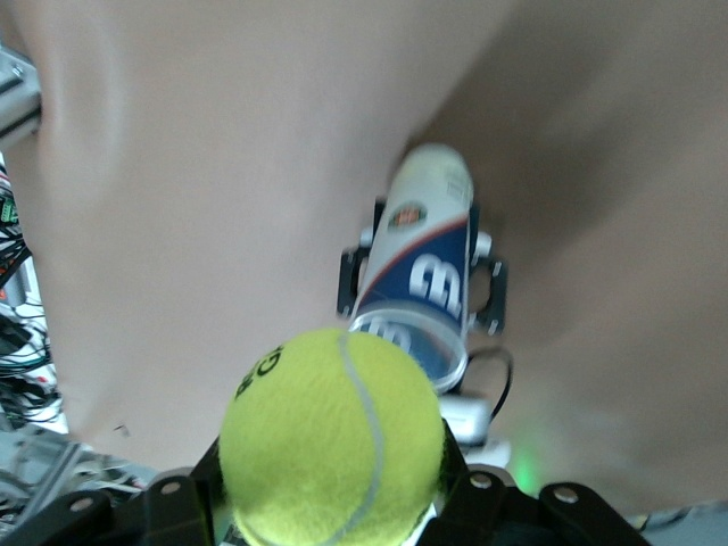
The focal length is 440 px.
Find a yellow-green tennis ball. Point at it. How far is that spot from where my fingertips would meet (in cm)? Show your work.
Where the fingertips would meet: at (337, 435), depth ≈ 16.4 cm
Yellow-green tennis ball: at (332, 435), depth ≈ 10.0 cm
Ahead = object depth - fingertip depth = 10.0 - 16.4 = -6.4 cm
Right of the fingertips ≈ 0.3 cm
Down from the fingertips ≈ -2.3 cm
Distance = sqrt(ahead^2 + right^2 + down^2) = sqrt((-6.4)^2 + 0.3^2 + (-2.3)^2) = 6.8 cm
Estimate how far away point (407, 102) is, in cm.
36.8
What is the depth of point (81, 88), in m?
0.421
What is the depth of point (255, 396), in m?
0.111
